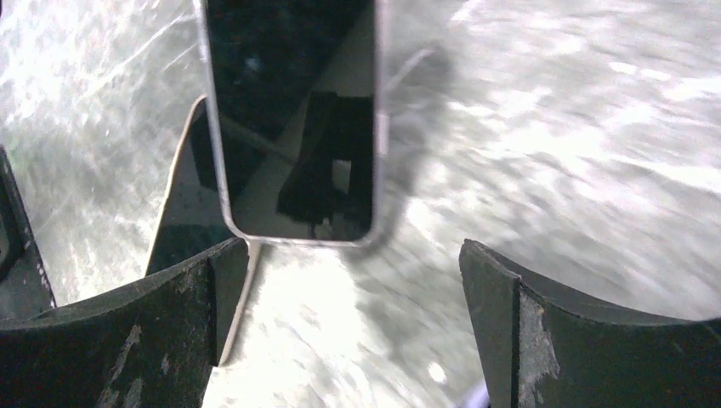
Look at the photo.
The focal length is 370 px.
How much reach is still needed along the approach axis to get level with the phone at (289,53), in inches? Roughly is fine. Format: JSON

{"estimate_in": 2}

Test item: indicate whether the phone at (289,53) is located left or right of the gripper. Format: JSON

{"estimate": "left"}

